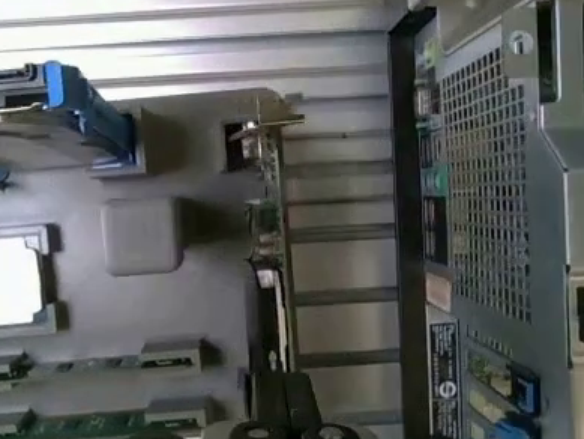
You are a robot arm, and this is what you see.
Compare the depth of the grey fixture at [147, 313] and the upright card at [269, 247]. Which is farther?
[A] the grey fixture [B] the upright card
[A] the grey fixture
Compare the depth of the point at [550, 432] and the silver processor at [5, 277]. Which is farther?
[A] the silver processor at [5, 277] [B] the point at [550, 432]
[A] the silver processor at [5, 277]
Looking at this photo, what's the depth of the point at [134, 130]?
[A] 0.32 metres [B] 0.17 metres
[A] 0.32 metres
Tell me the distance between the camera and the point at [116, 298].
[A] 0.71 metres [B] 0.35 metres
[B] 0.35 metres
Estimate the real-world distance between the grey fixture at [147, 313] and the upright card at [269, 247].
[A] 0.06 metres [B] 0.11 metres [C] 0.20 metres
[B] 0.11 metres
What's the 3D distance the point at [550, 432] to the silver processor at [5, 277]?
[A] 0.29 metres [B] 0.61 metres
[A] 0.29 metres
